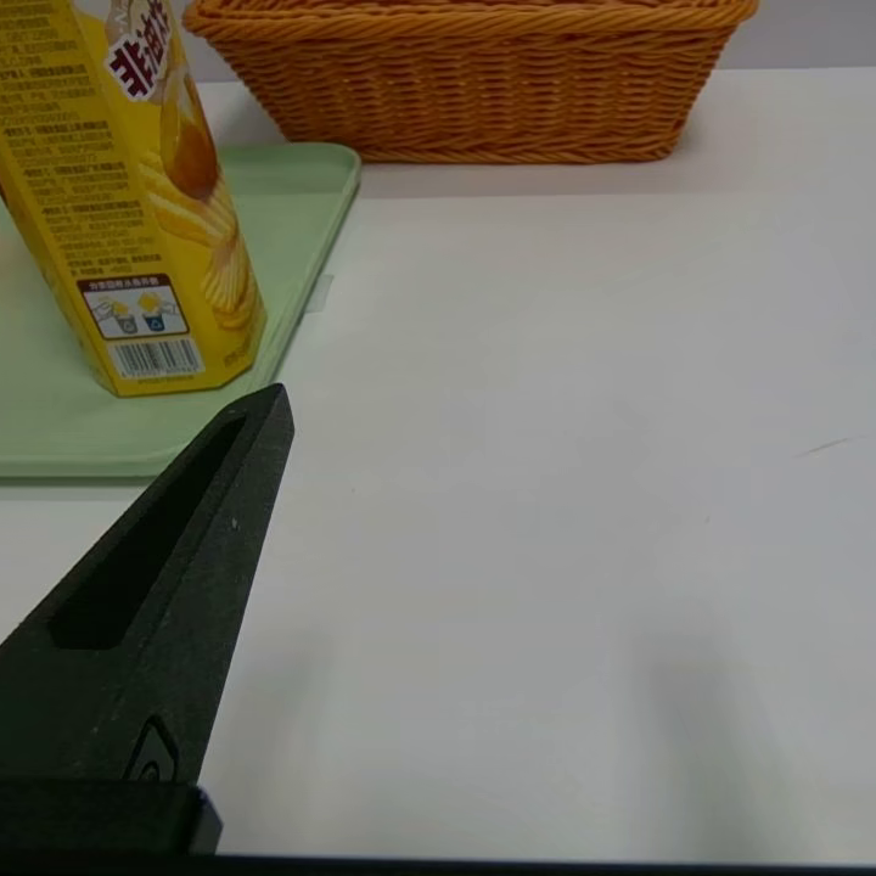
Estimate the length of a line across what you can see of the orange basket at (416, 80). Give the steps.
True size ≈ 24.4 cm
Edges: (242, 81), (705, 81)
Size in pixels = 705 - 242 = 463 px
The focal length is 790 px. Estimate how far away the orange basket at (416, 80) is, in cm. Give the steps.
Distance from the camera = focal length · true size / size in pixels = 790 · 24.4 / 463 = 41.6 cm
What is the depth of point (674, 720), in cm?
19.5
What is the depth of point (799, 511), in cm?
24.6
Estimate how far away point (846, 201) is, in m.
0.406
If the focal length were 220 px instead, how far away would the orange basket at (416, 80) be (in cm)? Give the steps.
Distance from the camera = focal length · true size / size in pixels = 220 · 24.4 / 463 = 11.6 cm
